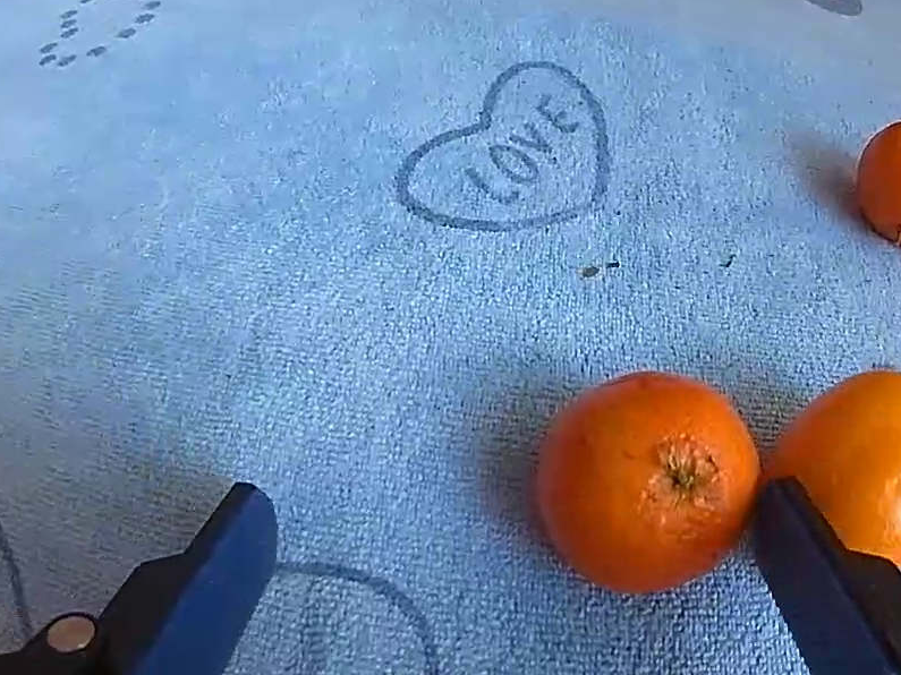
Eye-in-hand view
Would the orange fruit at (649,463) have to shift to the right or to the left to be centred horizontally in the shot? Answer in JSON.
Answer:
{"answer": "left"}
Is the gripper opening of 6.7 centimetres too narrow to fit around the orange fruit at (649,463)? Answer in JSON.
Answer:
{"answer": false}
